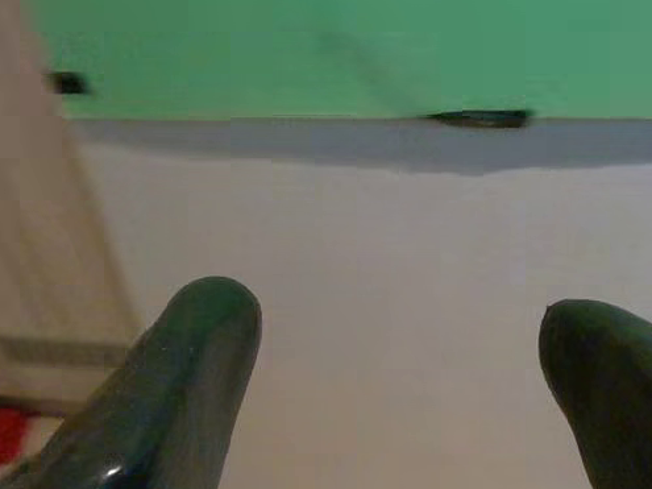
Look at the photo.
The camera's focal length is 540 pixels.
Prompt: How far back from the lens is point (x=592, y=418)?
A. 2.0 inches
B. 1.2 inches
C. 3.2 inches
Response: C

Prompt: How far back from the lens is point (x=478, y=41)?
A. 15.1 inches
B. 29.3 inches
Response: A

Prompt: How far back from the lens is point (x=581, y=344)?
A. 4.9 inches
B. 3.3 inches
Response: B

Prompt: How far back from the lens is point (x=527, y=157)?
A. 34.5 inches
B. 8.5 inches
C. 4.2 inches
D. 17.1 inches
Response: D

